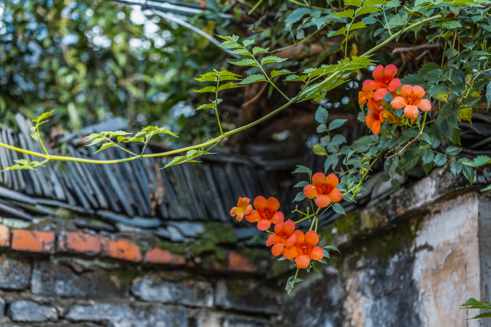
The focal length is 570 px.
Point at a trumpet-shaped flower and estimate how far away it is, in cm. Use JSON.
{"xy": [411, 101], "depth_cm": 98.3}
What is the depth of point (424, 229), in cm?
131.0
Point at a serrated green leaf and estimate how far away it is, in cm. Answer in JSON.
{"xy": [244, 62], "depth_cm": 98.2}
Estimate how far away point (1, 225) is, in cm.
149.2
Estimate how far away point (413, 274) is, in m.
1.323
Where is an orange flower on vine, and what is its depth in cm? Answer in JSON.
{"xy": [304, 249], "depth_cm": 100.2}
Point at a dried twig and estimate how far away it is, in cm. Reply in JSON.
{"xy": [402, 148], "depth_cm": 100.5}
